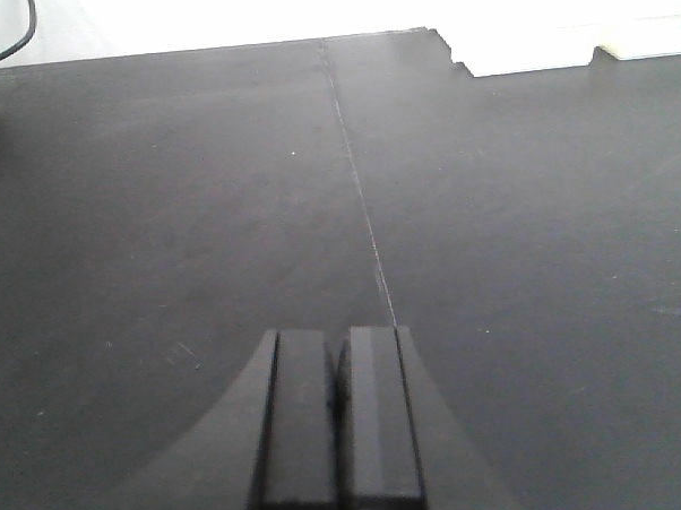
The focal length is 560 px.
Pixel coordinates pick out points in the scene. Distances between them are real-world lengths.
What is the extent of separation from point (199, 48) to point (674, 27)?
1.871ft

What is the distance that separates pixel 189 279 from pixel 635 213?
30.4cm

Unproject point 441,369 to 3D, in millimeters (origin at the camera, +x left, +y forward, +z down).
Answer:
(-52, 291, 58)

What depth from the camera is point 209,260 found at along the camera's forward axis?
14.78 inches

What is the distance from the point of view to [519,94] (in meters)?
0.556

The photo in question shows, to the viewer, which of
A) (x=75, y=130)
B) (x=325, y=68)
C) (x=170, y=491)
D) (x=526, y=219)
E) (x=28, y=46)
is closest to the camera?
(x=170, y=491)

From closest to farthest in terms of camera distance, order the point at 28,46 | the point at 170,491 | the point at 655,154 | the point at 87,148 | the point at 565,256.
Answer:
the point at 170,491 < the point at 565,256 < the point at 655,154 < the point at 87,148 < the point at 28,46

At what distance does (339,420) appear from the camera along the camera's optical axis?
0.090 meters

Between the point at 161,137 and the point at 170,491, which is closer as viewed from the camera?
the point at 170,491

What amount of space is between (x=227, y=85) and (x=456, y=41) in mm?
268

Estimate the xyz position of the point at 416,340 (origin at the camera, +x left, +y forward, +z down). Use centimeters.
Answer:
(-4.1, 30.7, 4.7)

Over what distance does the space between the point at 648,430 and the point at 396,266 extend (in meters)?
0.160

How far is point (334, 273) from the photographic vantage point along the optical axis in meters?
0.356

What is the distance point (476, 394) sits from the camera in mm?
278

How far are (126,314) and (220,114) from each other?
0.966 ft

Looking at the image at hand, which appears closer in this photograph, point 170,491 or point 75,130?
point 170,491

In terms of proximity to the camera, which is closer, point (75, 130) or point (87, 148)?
point (87, 148)

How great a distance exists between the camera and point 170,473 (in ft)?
0.241

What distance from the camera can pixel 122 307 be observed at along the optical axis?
344mm

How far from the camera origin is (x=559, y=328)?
1.011 ft

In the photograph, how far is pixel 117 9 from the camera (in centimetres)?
71.3

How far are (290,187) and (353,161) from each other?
6.4 cm

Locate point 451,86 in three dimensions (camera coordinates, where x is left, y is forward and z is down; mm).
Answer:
(-118, 585, -179)
